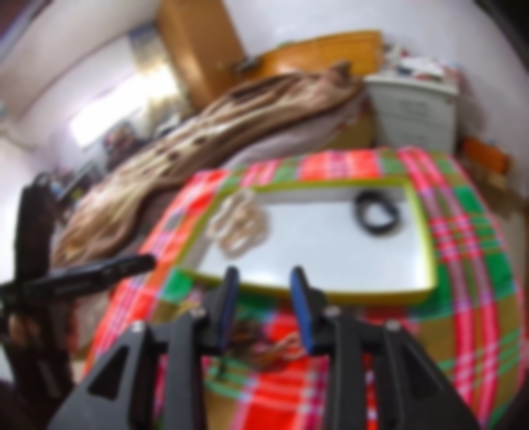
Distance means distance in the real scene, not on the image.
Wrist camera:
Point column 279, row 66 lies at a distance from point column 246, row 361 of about 1.843 meters.
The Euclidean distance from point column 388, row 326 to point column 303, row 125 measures 0.644 meters.
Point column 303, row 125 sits 0.594 meters from the camera.
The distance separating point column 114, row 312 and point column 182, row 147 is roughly 0.778 meters.
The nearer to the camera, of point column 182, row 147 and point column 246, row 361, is point column 246, row 361.
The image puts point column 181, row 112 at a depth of 2.081 meters.
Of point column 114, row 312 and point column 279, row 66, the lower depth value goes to point column 114, row 312.
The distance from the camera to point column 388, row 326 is 0.062 meters.
